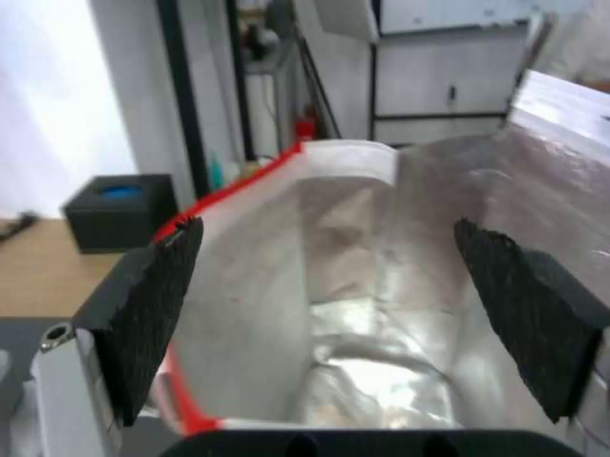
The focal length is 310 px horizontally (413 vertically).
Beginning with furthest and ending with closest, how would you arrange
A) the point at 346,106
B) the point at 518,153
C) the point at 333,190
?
1. the point at 346,106
2. the point at 333,190
3. the point at 518,153

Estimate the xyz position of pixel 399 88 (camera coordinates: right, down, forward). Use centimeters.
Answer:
(84.7, -95.5, 279.2)

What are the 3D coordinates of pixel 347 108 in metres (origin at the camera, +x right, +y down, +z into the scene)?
(0.385, -0.853, 2.906)

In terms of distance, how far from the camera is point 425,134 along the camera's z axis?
285.2cm

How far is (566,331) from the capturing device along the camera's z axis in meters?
0.076

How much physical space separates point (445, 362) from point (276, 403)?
24.4 centimetres

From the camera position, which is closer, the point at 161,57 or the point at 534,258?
the point at 534,258

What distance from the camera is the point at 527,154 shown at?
10.32 inches

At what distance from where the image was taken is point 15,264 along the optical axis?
712 mm

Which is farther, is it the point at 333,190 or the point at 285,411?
the point at 285,411

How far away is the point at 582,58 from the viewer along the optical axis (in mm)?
1457

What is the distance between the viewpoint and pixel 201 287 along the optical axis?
28.0cm

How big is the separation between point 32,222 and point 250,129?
0.840 meters

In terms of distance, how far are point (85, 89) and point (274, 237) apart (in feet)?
2.104

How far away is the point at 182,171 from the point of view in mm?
971

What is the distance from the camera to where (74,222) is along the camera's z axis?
2.252 feet

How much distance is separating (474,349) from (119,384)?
0.420m

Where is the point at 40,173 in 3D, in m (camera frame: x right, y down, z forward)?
(-0.687, -0.109, 0.797)

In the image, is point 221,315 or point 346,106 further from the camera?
point 346,106

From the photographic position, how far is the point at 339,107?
2914 mm

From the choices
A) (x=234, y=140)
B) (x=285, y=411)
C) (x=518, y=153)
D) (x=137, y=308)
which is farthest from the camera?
(x=234, y=140)

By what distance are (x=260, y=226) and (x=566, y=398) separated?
27.3 cm

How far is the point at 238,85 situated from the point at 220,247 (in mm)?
1167
